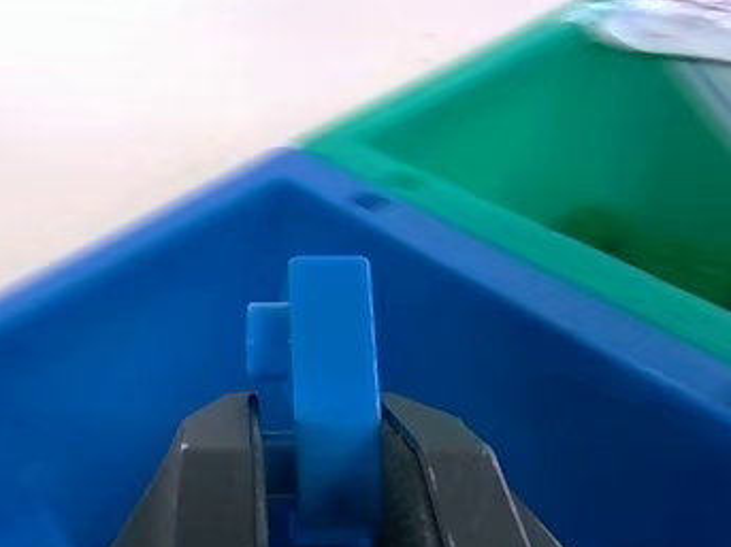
Ranking the small blue block seen at (312, 356) and the point at (427, 228) by depth, the farther comes out as the point at (427, 228).
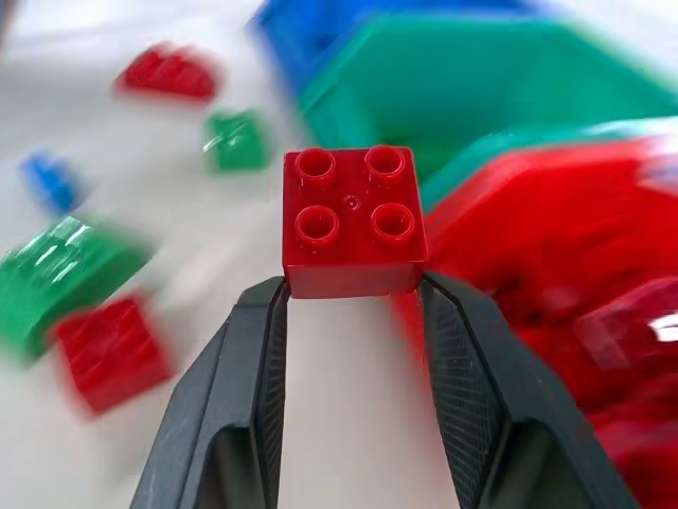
Ranking the red square block seen at (353, 220) and the point at (537, 271) by depth, the farther comes out as the point at (537, 271).
